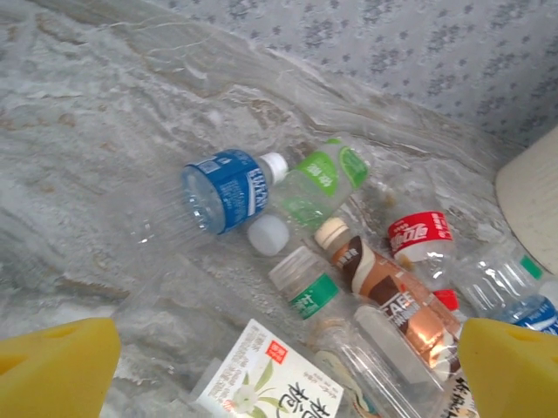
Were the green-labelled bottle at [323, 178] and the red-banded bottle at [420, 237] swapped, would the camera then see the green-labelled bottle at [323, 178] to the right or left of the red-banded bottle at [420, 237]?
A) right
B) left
A)
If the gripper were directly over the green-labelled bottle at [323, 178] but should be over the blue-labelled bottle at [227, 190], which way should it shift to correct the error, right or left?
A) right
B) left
B)
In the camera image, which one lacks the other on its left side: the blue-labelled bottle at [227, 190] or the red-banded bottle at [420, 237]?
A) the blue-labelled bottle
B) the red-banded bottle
A)
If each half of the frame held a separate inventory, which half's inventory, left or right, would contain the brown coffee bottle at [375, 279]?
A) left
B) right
B)
